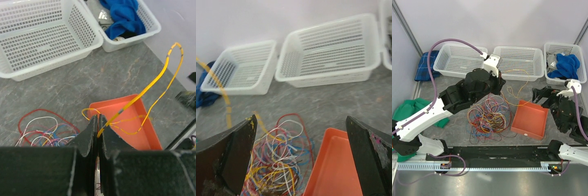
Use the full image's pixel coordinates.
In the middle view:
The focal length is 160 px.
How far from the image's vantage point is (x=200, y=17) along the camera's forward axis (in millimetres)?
714

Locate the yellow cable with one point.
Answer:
(217, 81)

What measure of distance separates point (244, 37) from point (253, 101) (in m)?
0.321

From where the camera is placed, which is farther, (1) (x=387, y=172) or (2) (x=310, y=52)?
(2) (x=310, y=52)

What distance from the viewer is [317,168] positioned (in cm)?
42.1

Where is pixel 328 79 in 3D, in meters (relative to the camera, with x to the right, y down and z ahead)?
(0.115, -0.061, 0.531)

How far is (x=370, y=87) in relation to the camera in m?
0.510

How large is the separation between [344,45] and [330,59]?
3.31 inches

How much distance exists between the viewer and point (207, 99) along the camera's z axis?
0.809 metres

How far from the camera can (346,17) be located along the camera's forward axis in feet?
1.909

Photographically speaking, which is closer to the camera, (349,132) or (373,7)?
(349,132)

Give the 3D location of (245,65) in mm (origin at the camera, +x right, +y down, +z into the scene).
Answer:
(-260, -177, 875)

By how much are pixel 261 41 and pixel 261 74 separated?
0.764 feet

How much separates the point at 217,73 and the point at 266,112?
0.370m

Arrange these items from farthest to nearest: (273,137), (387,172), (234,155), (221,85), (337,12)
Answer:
(221,85)
(337,12)
(273,137)
(234,155)
(387,172)

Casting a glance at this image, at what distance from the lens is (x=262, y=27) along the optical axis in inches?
28.32

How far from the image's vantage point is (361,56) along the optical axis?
582 mm

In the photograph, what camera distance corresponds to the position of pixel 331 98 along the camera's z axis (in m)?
0.552
